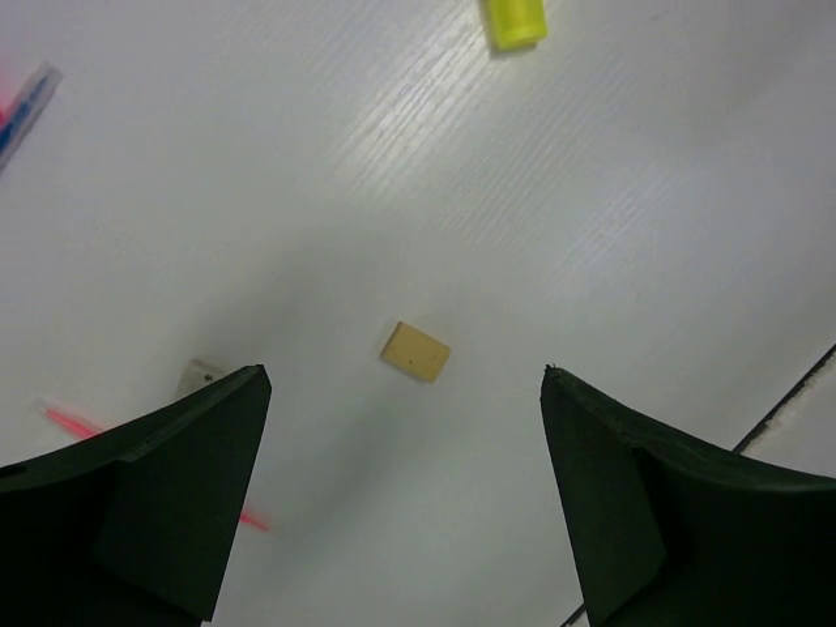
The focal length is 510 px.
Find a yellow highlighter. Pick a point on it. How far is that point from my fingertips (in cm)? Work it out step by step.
Where the fingertips would meet: pixel (399, 377), depth ≈ 14.9 cm
Yellow highlighter: pixel (517, 20), depth ≈ 25.1 cm
Forward = object depth − fingertip depth = 25.1 − 14.9 = 10.2 cm
Right of the fingertips ≈ 5.4 cm
Down from the fingertips ≈ -16.4 cm
Straight-line distance = √(forward² + right² + down²) = √(10.2² + 5.4² + (-16.4)²) = 20.1 cm
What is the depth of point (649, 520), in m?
0.078
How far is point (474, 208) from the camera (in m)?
0.282
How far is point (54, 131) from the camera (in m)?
0.250
